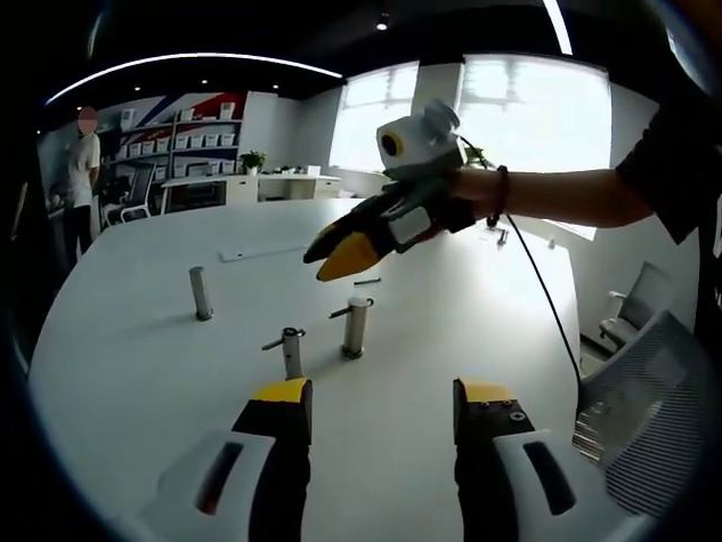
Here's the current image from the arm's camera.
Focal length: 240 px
Judge whether the surface at (432,450) lies more than 0.092 m away from the camera.
Answer:
yes
The surface at (240,146) is how far from the surface at (283,250) in metres? Round it. Reply in plain English.
Answer:
The distance from the surface at (283,250) to the surface at (240,146) is 5.28 m.
How far away does the surface at (240,146) sit from the point where this was shot in metres? Round it. Reply in plain English.
Answer:
From the viewpoint of this photo, the surface at (240,146) is 4.30 m away.
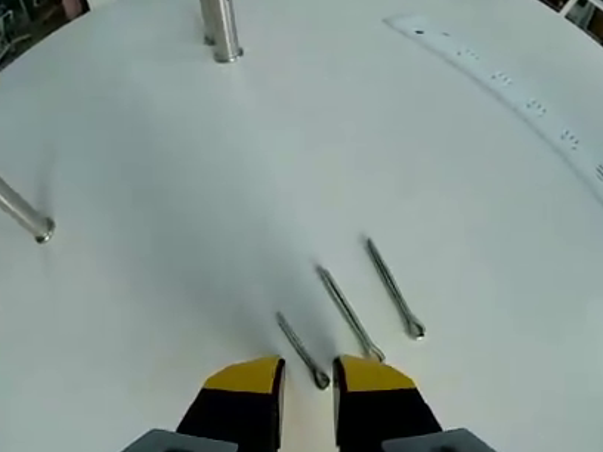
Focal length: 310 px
Judge whether the surface at (495,76) lies more than 0.11 m away from the camera.
Answer:
yes
The surface at (192,368) is how far from the surface at (300,275) in metres? Round it. Reply in plain English.
Answer:
The distance from the surface at (300,275) to the surface at (192,368) is 0.07 m.
How far away does the surface at (418,34) sit from the point where this was shot in metres? Round it. Reply in plain English.
Answer:
From the viewpoint of this photo, the surface at (418,34) is 0.26 m away.
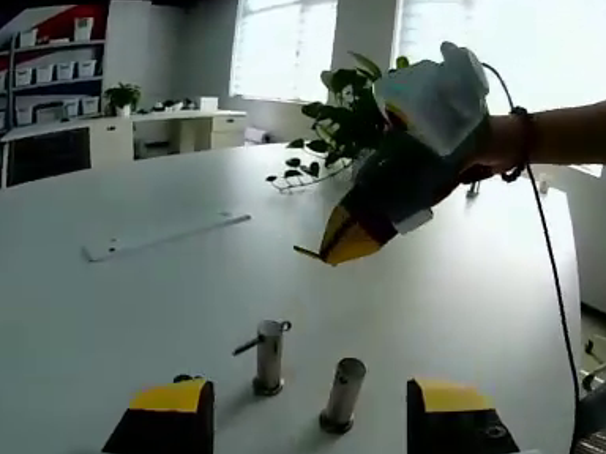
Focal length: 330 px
Judge whether the surface at (305,262) lies more than 0.6 m away from the camera.
Answer:
no
The surface at (548,18) is how far from the surface at (305,262) in metres? Round it. Reply in plain English.
Answer:
The distance from the surface at (305,262) to the surface at (548,18) is 2.55 m.
How far away does the surface at (472,125) sit from the point where this was shot in metres? Round it. Reply in plain English.
Answer:
From the viewpoint of this photo, the surface at (472,125) is 0.20 m away.
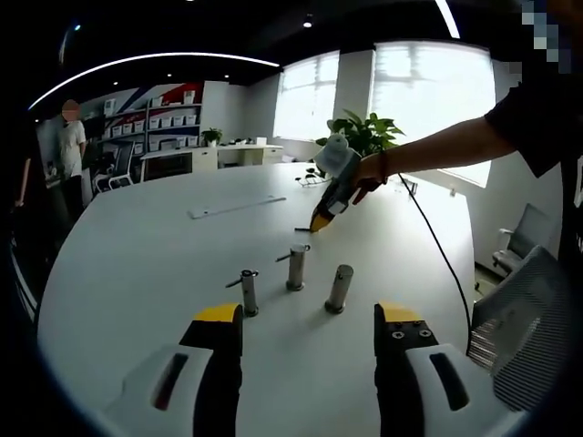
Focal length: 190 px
Judge whether the surface at (166,99) lies more than 2 m away from the camera.
Answer:
yes
The surface at (293,365) is how far from the surface at (183,84) in metres? Round it. Reply in plain English.
Answer:
The distance from the surface at (183,84) to the surface at (293,365) is 6.21 m.
How far away does the surface at (465,229) sit from the point where this was shot in metres? Round it. Reply in plain English.
Answer:
From the viewpoint of this photo, the surface at (465,229) is 0.56 m away.
